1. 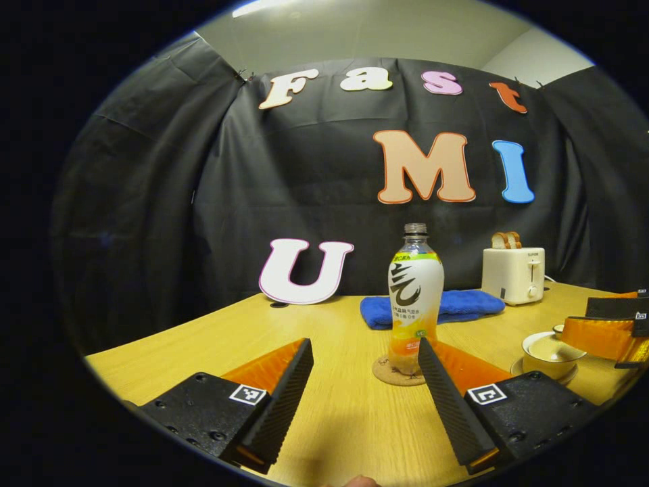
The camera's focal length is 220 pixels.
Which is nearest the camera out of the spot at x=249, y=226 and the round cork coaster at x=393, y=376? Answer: The round cork coaster at x=393, y=376
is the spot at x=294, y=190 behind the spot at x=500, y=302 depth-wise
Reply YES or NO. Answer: YES
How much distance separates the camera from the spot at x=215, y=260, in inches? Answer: 28.9 inches
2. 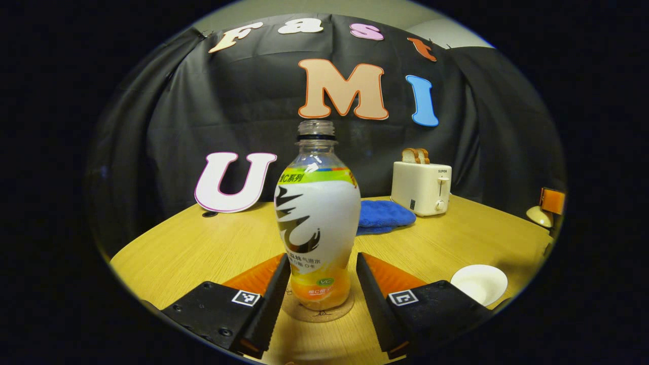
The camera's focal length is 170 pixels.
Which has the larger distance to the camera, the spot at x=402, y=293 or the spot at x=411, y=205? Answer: The spot at x=411, y=205
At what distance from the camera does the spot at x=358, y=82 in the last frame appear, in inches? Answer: 20.1 inches
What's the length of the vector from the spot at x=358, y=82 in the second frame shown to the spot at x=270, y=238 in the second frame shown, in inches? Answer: 26.6 inches
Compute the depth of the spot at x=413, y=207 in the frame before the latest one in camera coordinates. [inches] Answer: 25.6 inches
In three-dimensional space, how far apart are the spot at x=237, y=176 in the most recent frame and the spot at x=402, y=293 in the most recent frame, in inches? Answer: 24.2 inches
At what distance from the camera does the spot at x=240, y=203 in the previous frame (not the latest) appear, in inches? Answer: 29.4 inches
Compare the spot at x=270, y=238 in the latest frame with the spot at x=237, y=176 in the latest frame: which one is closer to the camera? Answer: The spot at x=270, y=238 in the latest frame
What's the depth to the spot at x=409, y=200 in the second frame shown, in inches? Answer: 17.2 inches
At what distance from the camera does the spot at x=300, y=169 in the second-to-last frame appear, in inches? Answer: 28.6 inches
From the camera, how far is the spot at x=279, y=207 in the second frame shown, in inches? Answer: 4.1 inches
